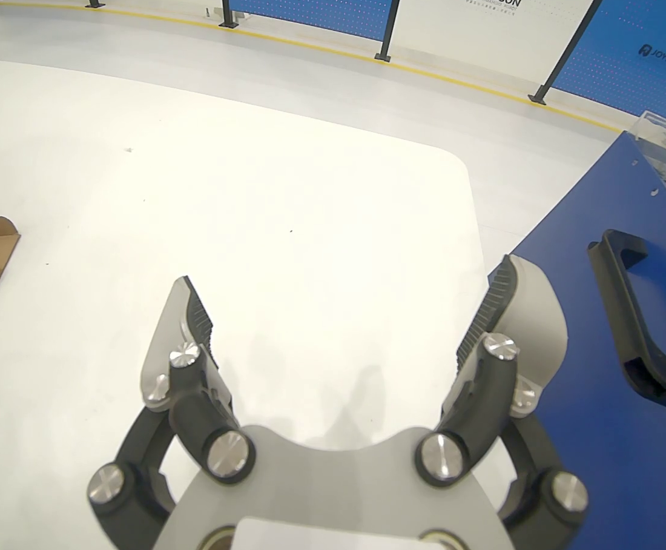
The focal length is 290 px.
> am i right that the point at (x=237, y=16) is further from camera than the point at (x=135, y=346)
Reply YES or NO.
YES
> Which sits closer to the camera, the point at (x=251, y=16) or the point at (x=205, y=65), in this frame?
The point at (x=205, y=65)
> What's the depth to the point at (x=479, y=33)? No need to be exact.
2.2 m
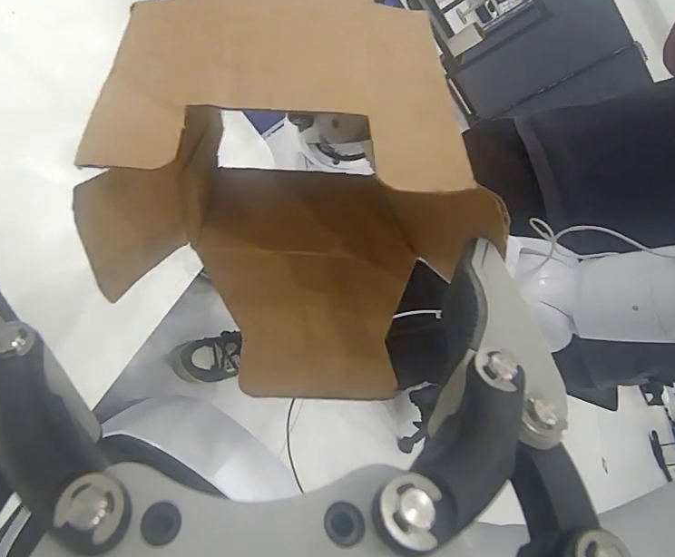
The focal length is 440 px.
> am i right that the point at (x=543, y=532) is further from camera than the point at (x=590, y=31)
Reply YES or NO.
NO
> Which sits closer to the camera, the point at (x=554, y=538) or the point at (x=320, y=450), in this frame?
The point at (x=554, y=538)
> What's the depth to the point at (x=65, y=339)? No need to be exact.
0.3 m
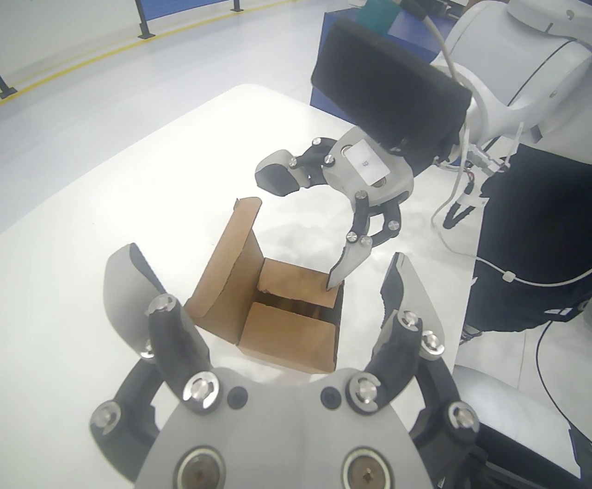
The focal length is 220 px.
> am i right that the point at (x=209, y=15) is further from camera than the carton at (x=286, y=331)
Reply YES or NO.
YES
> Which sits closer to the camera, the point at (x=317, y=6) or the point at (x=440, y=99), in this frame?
The point at (x=440, y=99)
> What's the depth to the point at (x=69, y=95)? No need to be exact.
1.6 m
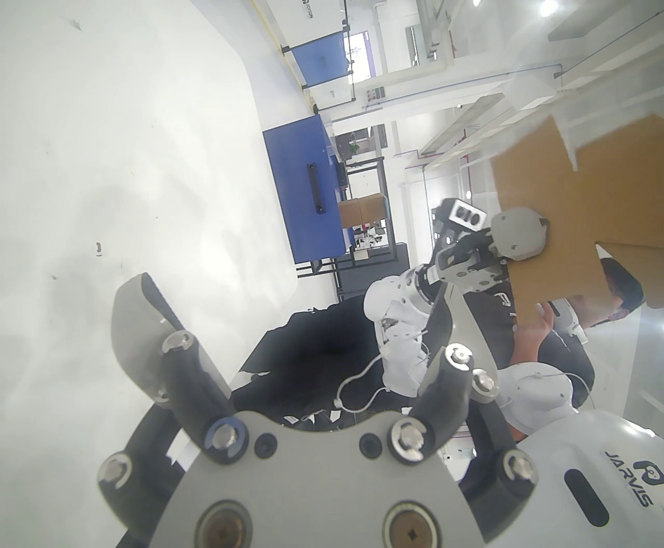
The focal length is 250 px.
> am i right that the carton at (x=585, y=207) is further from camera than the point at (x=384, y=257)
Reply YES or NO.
NO
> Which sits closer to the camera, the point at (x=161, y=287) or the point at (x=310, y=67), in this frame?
The point at (x=161, y=287)
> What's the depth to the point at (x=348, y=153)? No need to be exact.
7.0 m
